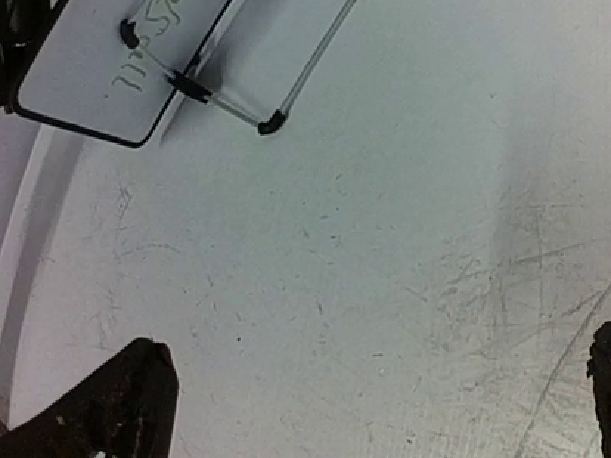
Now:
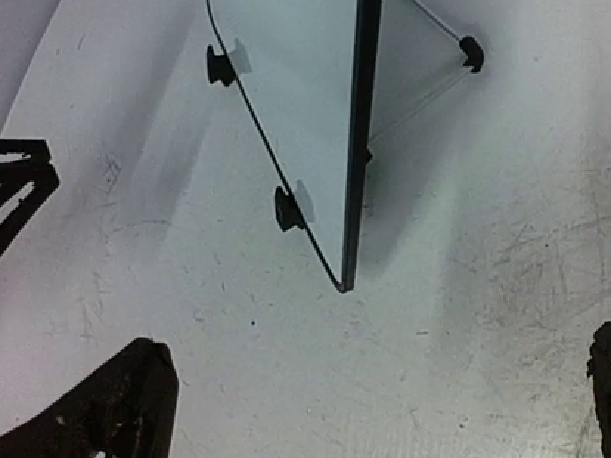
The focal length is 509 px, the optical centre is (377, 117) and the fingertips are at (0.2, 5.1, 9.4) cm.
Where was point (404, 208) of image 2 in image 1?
[367, 239]
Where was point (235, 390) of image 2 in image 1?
[223, 399]
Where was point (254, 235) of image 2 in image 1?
[241, 260]
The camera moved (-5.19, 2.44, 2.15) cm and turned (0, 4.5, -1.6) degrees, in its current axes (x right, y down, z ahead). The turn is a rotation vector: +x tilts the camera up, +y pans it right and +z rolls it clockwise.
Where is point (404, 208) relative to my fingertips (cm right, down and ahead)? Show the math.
In image 1: (367, 239)
Lens distortion: small
Without the rotation = (367, 239) rotated by (0, -4.5, 1.6) degrees = (323, 239)
Shift in x = 323 - 404 = -81 px
Pixels from centre = 323 - 377 = -54 px
Depth = (focal length * move right - pixels from centre * move ahead) / shift = (509 * (-5.19) - (-54) * 2.15) / (-81) = (-2641.71 - (-116.1)) / (-81) = -2525.61 / (-81) = 31.2 cm
Right of the camera = (x - centre x) * depth / focal length = (404 - 377) * 31.2 / 509 = 1.7 cm
Down from the camera = (y - centre y) * depth / focal length = (208 - 117) * 31.2 / 509 = 5.6 cm
From the fingertips = (right, down, depth) - fingertips = (1.7, 5.6, 31.2) - (0.2, 5.1, 9.4) = (1.5, 0.5, 21.8) cm
Is that point where the fingertips would close? no
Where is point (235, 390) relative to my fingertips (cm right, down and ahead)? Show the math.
In image 1: (223, 399)
Lens distortion: too large to triangulate
Depth by eye: about 29.7 cm
Right of the camera: about -9.5 cm
Down from the camera: about 18.2 cm
From the fingertips = (right, down, depth) - fingertips = (-9.5, 18.2, 29.7) - (0.2, 5.1, 9.4) = (-9.7, 13.1, 20.3) cm
Is that point where the fingertips would close? no
